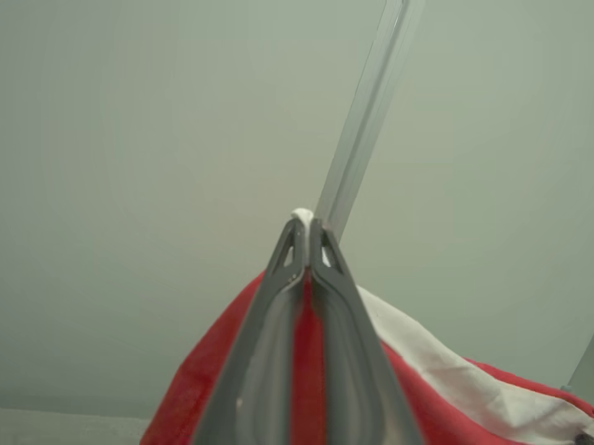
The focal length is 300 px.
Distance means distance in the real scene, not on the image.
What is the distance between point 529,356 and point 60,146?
1.198 meters

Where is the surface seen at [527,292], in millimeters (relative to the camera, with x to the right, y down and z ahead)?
(601, 184, 781)

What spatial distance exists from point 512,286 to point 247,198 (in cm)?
70.5

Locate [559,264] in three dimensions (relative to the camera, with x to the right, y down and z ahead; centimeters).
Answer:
(70.0, 11.3, 78.9)

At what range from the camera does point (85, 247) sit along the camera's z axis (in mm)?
460

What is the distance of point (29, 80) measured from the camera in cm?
38.5

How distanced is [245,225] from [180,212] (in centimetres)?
10.7

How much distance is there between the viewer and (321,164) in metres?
0.536

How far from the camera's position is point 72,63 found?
39.5 cm

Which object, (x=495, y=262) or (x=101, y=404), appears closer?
(x=101, y=404)

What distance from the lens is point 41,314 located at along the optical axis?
0.466 m

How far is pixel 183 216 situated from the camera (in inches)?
19.32

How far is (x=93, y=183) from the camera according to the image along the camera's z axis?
44.1cm

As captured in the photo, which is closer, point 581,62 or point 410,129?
point 410,129

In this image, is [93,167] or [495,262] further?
[495,262]

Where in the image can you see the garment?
(193,389)

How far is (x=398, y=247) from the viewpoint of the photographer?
0.636m

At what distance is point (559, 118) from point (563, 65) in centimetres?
11.3
